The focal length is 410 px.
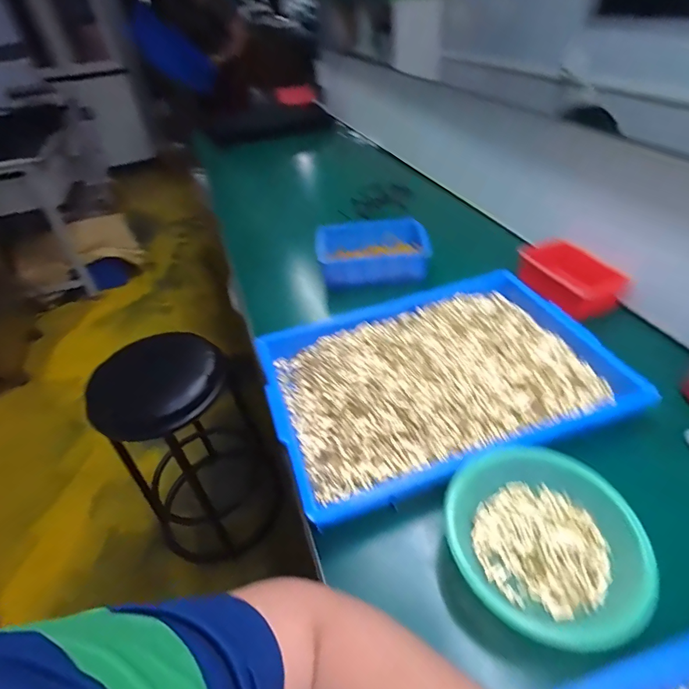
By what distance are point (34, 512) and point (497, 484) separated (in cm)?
171.5

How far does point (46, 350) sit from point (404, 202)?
2267 mm

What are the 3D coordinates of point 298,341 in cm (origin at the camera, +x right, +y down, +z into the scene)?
(-6.9, -0.4, 61.7)

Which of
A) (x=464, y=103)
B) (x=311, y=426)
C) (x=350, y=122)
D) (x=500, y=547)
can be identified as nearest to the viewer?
(x=500, y=547)

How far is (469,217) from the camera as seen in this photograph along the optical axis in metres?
1.029

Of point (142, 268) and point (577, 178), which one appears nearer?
point (577, 178)

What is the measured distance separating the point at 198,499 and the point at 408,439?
1210 millimetres

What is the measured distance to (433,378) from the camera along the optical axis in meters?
0.495

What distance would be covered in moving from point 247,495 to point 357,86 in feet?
5.730

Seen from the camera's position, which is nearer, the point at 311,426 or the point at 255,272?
the point at 311,426

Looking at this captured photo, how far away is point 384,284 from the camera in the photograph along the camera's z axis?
0.760 meters

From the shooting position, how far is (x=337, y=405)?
1.692 ft

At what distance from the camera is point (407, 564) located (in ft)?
1.372

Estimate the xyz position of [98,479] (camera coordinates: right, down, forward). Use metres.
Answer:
(-0.956, 0.525, 1.577)

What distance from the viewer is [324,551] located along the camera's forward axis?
40.9 centimetres

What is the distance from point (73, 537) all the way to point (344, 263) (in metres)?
1.402

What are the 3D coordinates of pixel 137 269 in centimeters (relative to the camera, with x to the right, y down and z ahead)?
(-126.3, -45.7, 248.2)

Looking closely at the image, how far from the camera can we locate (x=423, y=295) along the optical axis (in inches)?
25.80

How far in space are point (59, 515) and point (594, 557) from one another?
5.664 ft

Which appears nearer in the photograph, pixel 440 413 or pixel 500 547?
pixel 500 547

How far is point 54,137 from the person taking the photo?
85.73 inches

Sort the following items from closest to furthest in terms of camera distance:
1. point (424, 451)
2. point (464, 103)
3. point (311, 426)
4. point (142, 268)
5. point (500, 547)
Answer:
point (500, 547) → point (424, 451) → point (311, 426) → point (464, 103) → point (142, 268)

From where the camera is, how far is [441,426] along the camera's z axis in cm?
47.1
